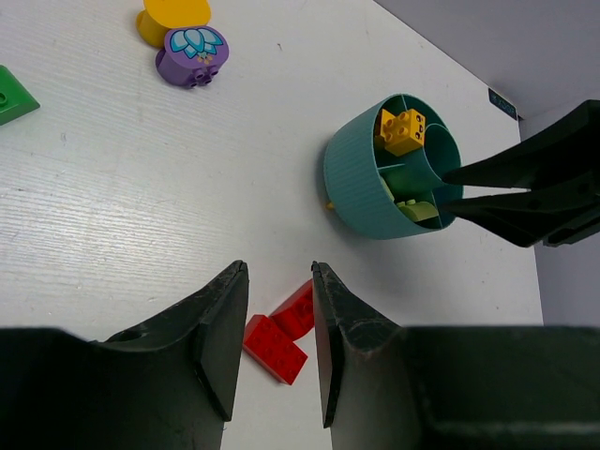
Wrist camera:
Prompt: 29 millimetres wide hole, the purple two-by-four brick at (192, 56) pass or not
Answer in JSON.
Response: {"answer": false}

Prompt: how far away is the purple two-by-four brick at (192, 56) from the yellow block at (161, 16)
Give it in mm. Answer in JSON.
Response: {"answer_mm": 41}

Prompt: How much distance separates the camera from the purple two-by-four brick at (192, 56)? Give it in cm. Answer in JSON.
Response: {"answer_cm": 32.6}

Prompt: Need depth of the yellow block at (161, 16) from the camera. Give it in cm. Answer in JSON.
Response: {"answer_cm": 31.8}

